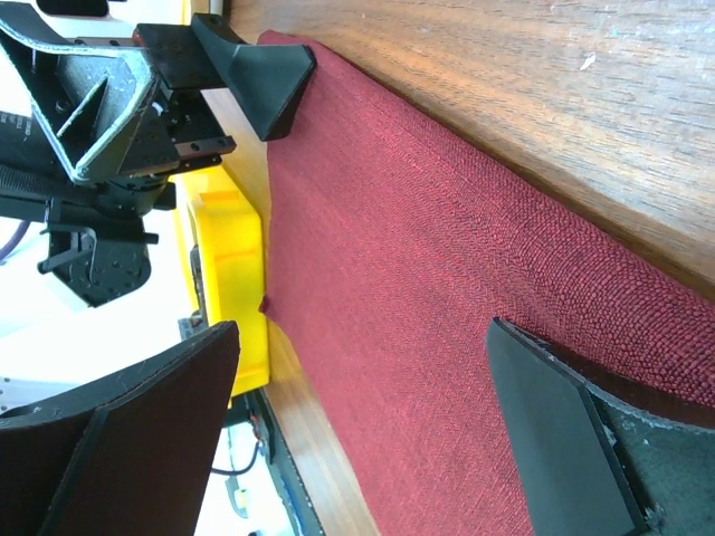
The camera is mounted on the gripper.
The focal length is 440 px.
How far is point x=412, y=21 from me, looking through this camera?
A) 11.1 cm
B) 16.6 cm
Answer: B
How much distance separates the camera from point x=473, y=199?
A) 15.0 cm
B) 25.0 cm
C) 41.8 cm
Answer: A
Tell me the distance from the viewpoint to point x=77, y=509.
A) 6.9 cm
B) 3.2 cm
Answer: A
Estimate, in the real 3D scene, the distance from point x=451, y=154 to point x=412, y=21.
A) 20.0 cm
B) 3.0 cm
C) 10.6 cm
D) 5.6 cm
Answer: D
